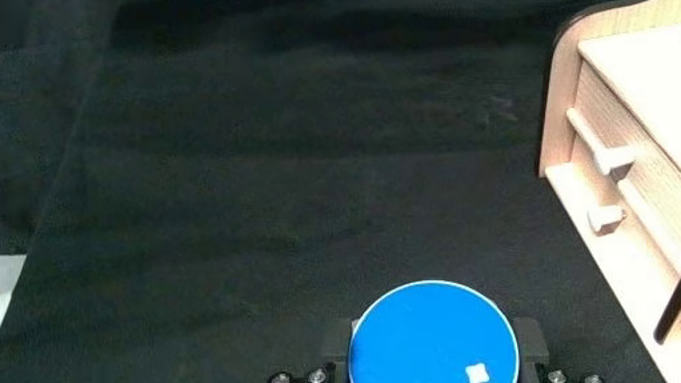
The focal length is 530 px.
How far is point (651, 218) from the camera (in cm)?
20.7
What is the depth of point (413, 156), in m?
0.311
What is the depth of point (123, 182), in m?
0.313
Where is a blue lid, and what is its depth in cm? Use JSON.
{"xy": [433, 352], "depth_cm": 15.0}
